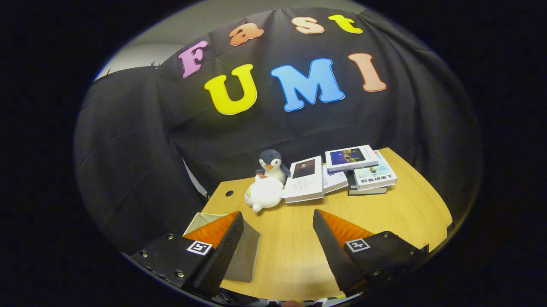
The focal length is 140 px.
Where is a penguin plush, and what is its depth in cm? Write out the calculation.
Location: (274, 169)
Edge pixels: (259, 159), (289, 171)
Span in pixels = √((289 - 259)² + (171 - 159)²) = 32 px
Actual span ≈ 15.7 cm
Depth = focal length · actual span / span in pixels = 140 · 15.7 / 32 = 68.7 cm
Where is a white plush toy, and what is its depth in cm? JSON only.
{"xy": [263, 194], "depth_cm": 55.5}
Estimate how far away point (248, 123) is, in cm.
80.8
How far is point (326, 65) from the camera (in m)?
0.562
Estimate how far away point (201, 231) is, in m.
0.097
